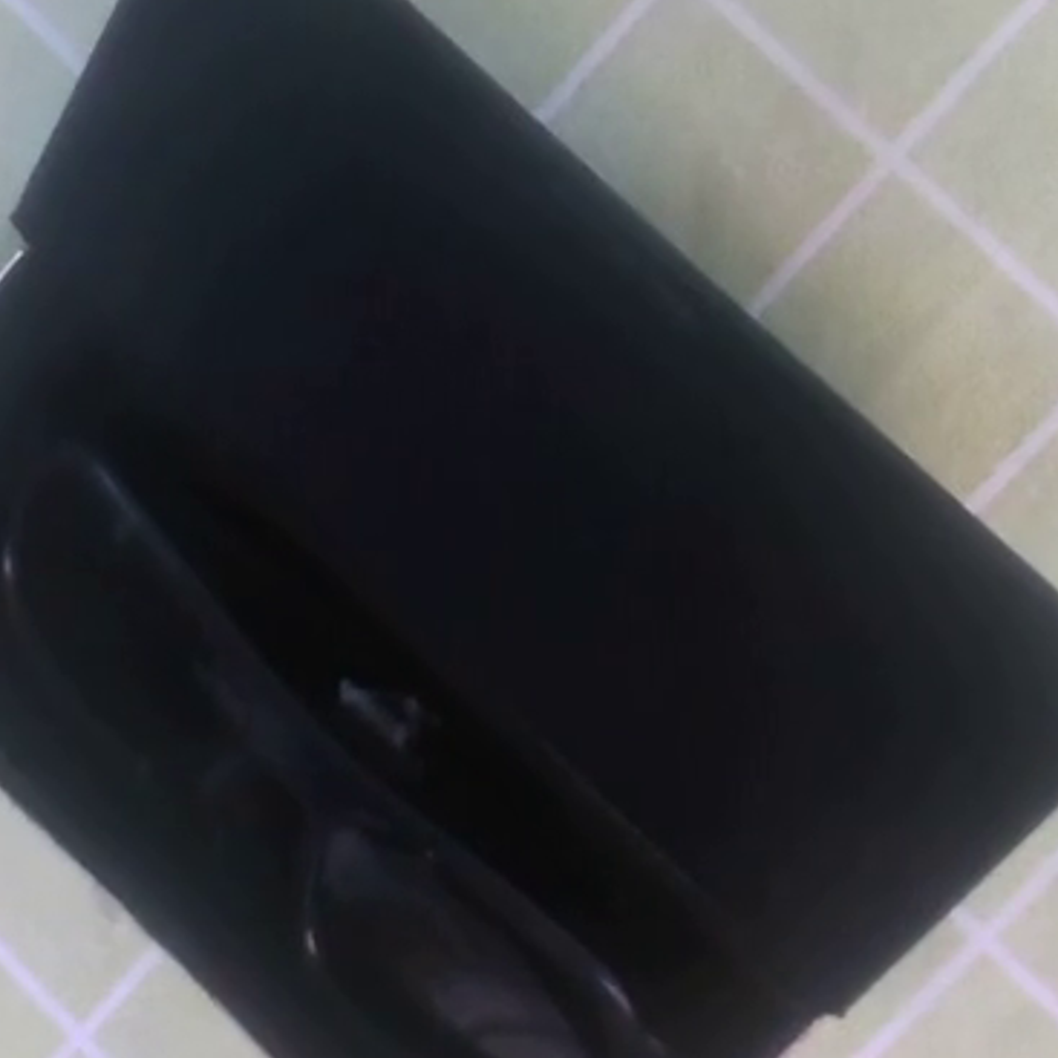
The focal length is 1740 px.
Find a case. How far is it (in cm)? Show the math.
Location: (575, 422)
Edges: (121, 901), (693, 272)
Apparent size = sqrt((693 - 121)^2 + (901 - 272)^2) = 850 px
True size: about 12.8 cm
Depth = focal length * true size / apparent size = 1740 * 12.8 / 850 = 26.2 cm
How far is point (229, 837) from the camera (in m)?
0.263
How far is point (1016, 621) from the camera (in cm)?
22.4
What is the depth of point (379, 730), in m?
0.259
